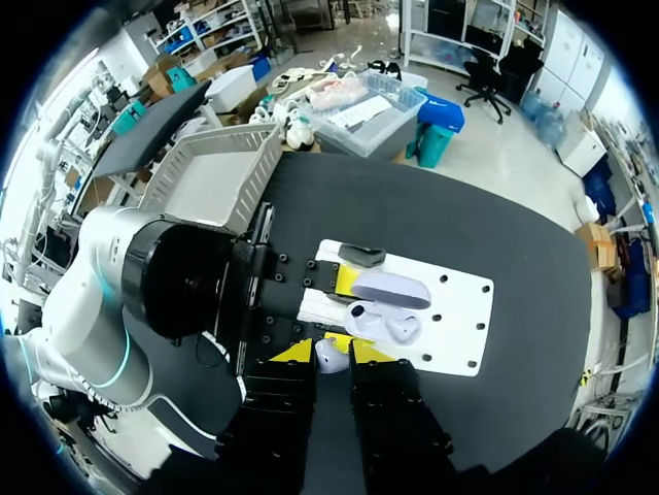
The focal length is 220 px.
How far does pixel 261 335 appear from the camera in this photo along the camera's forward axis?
14.2 cm

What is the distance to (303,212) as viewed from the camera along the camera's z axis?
0.378 m

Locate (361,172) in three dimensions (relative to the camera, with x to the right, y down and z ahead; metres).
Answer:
(0.053, -0.165, 0.392)

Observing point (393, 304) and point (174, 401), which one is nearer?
point (393, 304)

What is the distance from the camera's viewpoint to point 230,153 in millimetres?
465

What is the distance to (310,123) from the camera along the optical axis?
0.574 metres

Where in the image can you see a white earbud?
[327,359]

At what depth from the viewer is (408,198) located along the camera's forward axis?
363 mm

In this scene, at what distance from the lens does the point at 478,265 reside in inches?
12.17

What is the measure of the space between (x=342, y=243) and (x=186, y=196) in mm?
424

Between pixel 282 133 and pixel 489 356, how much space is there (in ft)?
3.084

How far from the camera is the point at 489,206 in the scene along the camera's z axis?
13.34 inches

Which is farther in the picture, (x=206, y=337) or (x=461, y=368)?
(x=206, y=337)

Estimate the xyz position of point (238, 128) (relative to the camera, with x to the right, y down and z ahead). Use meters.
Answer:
(-0.214, -0.292, 0.388)

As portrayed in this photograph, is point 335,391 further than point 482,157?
No

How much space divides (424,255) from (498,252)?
0.502ft

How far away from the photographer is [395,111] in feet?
1.921

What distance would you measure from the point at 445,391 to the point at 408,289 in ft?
0.883
